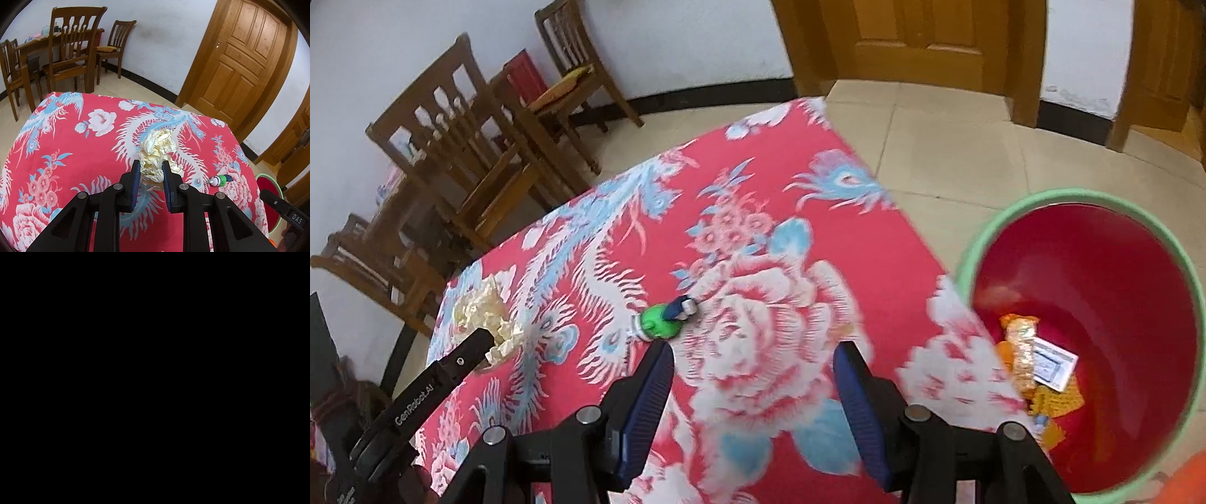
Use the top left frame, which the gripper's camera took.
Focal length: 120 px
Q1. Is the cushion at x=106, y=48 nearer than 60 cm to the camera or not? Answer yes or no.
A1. No.

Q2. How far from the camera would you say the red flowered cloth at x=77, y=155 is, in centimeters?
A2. 15

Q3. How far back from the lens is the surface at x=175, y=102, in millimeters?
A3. 1449

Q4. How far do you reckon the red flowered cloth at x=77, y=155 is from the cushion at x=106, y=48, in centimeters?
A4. 156

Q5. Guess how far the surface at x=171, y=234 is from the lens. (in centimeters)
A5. 11

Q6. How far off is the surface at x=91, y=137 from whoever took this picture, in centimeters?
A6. 18

